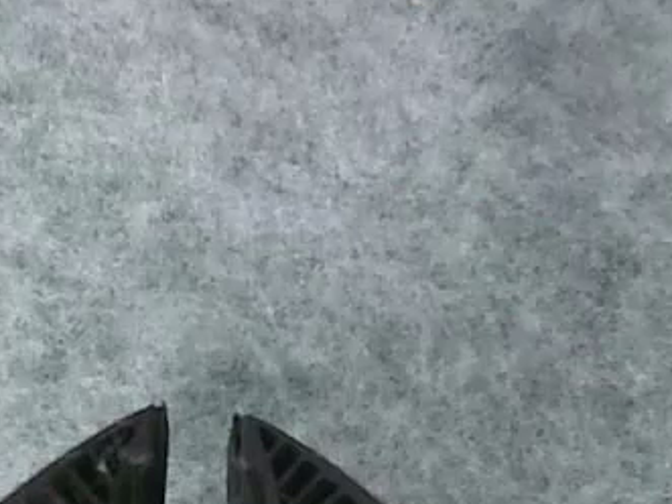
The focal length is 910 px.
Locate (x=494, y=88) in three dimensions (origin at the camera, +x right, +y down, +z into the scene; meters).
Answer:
(0.026, -0.027, 0.157)

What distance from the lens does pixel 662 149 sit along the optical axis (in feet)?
0.52

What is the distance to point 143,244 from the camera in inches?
5.74

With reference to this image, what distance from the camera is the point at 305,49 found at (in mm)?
155

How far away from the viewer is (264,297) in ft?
0.48

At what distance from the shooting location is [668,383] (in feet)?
0.49

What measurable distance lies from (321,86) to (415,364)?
1.92 inches

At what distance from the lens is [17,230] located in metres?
0.14

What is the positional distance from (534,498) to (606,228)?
0.149 feet

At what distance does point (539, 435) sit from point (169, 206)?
0.07 m

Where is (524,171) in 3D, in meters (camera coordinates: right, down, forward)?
(0.031, -0.013, 0.155)

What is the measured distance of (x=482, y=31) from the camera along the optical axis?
0.16 metres

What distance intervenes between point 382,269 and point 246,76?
0.04 m

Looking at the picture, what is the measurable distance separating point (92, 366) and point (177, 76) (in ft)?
0.16

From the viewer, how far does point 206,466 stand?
14.0cm

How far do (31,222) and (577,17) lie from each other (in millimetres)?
98

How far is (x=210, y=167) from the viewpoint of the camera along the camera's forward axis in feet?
0.49

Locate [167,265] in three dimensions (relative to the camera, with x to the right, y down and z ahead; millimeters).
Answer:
(-27, 2, 146)
